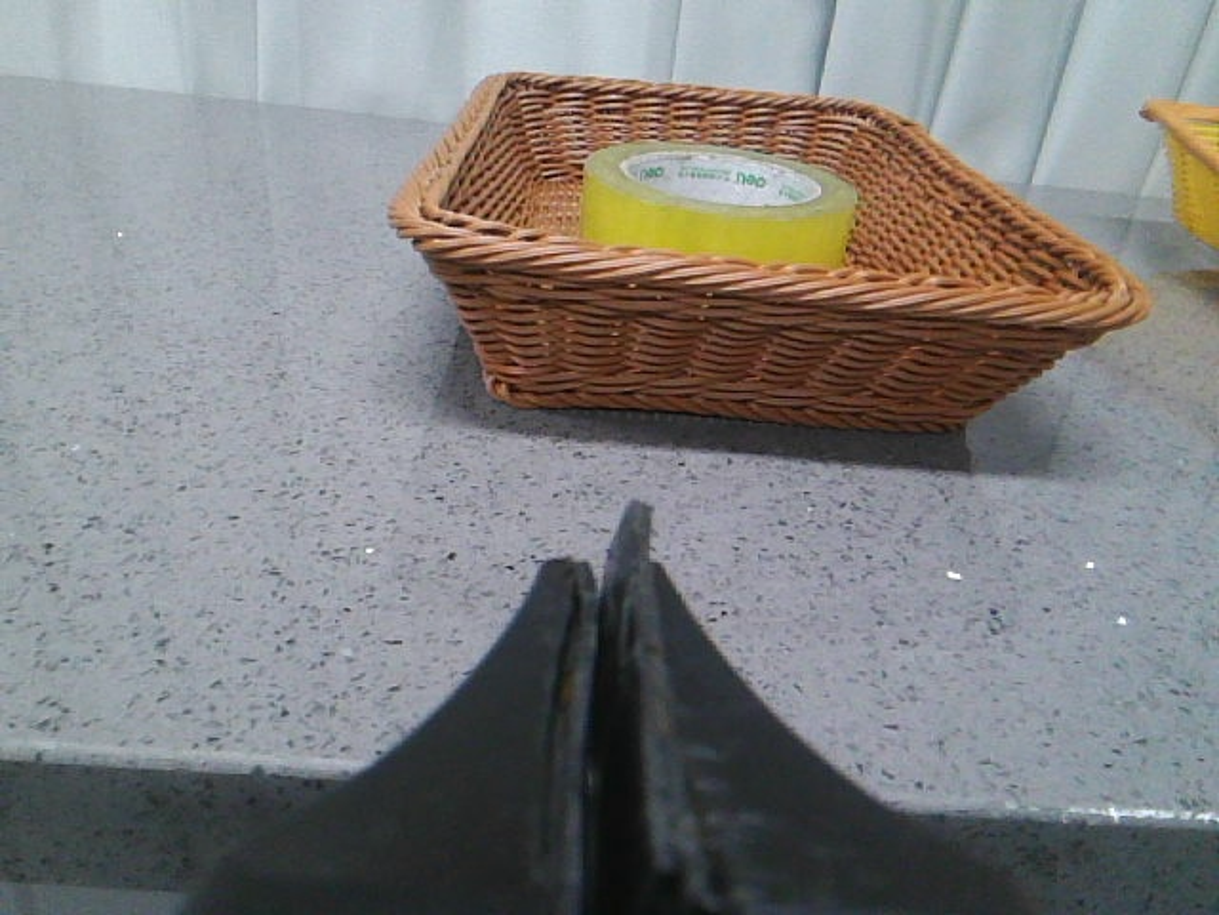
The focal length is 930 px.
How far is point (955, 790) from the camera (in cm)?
19.3
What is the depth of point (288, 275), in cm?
41.0
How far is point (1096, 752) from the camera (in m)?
0.21
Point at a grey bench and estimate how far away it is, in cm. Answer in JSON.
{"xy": [227, 477], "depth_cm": 26.6}
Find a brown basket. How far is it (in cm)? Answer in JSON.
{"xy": [760, 351], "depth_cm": 29.5}
